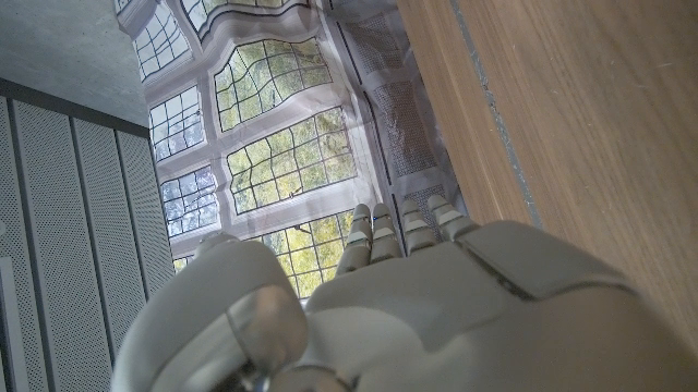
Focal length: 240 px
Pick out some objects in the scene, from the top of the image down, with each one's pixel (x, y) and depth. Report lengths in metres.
1. grey perforated panel: [377, 49]; 0.605 m
2. window print curtain: [271, 121]; 0.618 m
3. grey perforated panel: [409, 148]; 0.558 m
4. grey perforated panel: [143, 194]; 1.346 m
5. grey perforated panel: [420, 197]; 0.551 m
6. grey perforated panel: [117, 258]; 1.146 m

